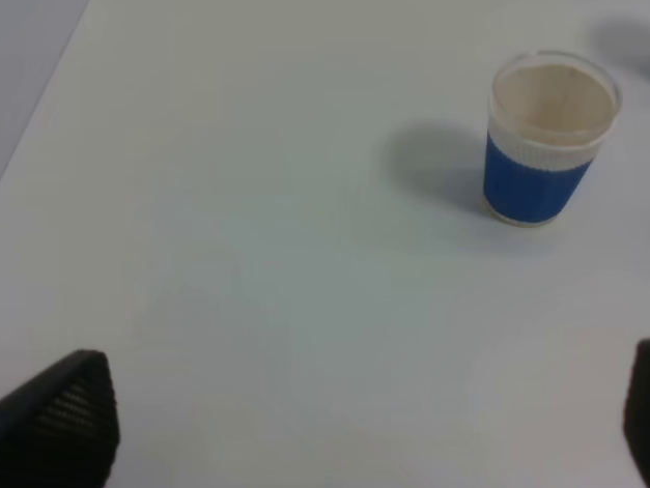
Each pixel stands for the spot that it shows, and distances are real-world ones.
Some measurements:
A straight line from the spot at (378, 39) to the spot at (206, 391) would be 34.9 centimetres long.
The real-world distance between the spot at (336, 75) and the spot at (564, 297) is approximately 26.4 centimetres.
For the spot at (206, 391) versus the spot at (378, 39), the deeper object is the spot at (378, 39).
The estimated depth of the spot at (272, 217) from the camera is 44.7 centimetres.
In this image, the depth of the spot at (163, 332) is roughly 39.2 centimetres.
